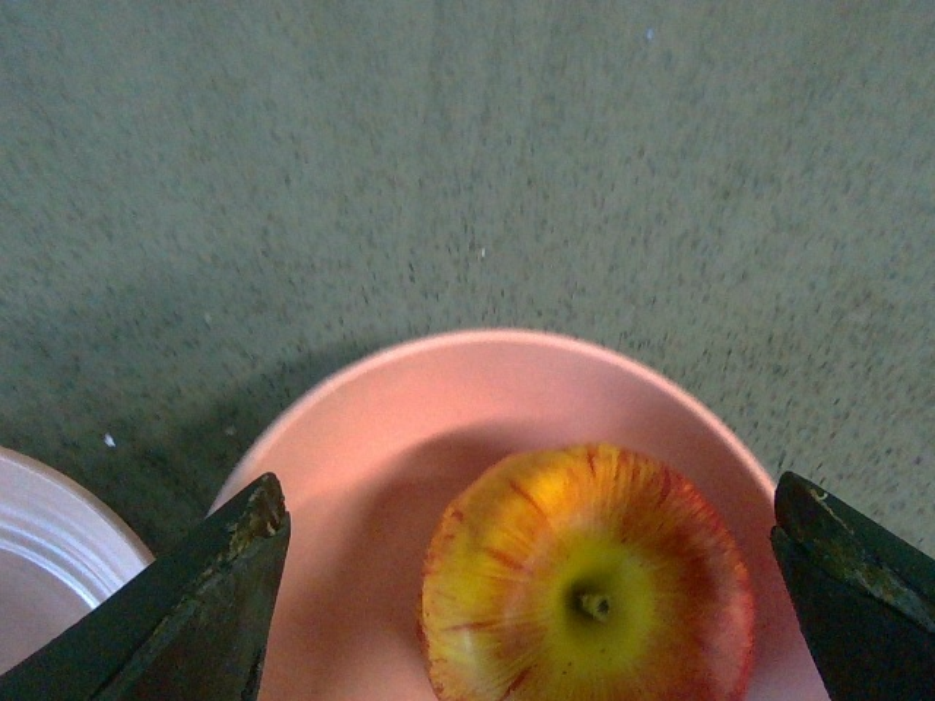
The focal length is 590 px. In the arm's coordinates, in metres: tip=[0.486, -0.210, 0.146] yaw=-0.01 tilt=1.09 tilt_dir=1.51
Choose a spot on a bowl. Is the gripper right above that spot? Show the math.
Bowl: pixel (367, 454)
Going straight down, the gripper lands at: (500, 511)
Offset right in the image ~ -0.029 m
Offset up in the image ~ 0.022 m
Image right, in the arm's axes = (cos(yaw), sin(yaw)) = (cos(-0.01), sin(-0.01)) = (1.000, -0.010)
Image up, in the arm's axes = (-sin(yaw), cos(yaw)) = (0.010, 1.000)
Move = offset right * image right + offset up * image up = -0.029 * (1.000, -0.010) + 0.022 * (0.010, 1.000) = (-0.029, 0.022) m
New position = tip + move = (0.486, -0.210) + (-0.029, 0.022) = (0.457, -0.188) m
Length of the move = sqrt((-0.029)**2 + 0.022**2) = 0.036 m
Lined up (within 0.02 m)? 0.036 >= 0.02, so no
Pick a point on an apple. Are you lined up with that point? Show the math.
Apple: pixel (588, 577)
Going straight down, the gripper lands at: (500, 511)
Offset right in the image ~ 0.016 m
Offset up in the image ~ -0.012 m
Image right, in the arm's axes = (cos(yaw), sin(yaw)) = (cos(-0.01), sin(-0.01)) = (1.000, -0.010)
Image up, in the arm's axes = (-sin(yaw), cos(yaw)) = (0.010, 1.000)
Move = offset right * image right + offset up * image up = 0.016 * (1.000, -0.010) + (-0.012) * (0.010, 1.000) = (0.016, -0.012) m
New position = tip + move = (0.486, -0.210) + (0.016, -0.012) = (0.502, -0.222) m
Length of the move = sqrt(0.016**2 + (-0.012)**2) = 0.02000 m
Lined up (within 0.02 m)? 0.02000 >= 0.02, so no
